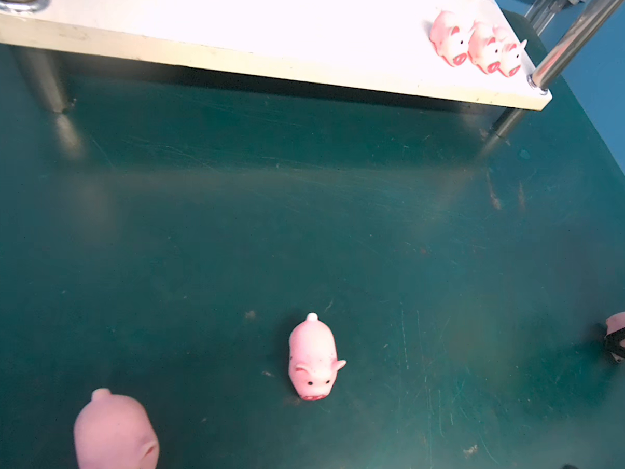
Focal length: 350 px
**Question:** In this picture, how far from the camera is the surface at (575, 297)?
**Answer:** about 33.7 centimetres

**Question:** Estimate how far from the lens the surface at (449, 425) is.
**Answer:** about 23.4 centimetres

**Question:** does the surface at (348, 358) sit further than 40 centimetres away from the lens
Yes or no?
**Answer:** no

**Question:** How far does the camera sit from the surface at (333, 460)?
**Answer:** about 20.7 centimetres

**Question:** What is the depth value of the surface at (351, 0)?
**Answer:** about 34.1 centimetres

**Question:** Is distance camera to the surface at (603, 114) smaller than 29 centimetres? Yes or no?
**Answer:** no

